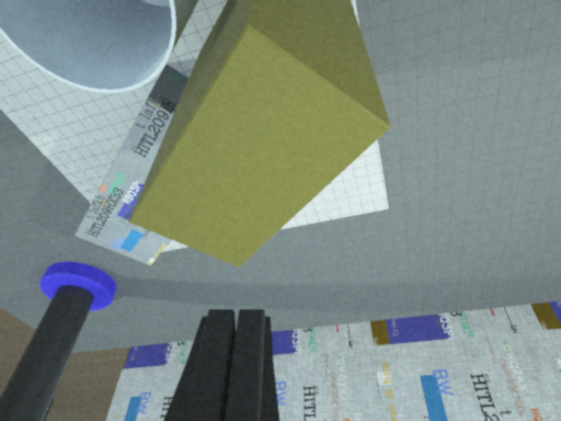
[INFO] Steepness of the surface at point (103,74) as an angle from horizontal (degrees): 90
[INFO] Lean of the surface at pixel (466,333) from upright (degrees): 0
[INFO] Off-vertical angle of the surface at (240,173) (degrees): 90
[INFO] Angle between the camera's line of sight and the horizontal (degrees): 44
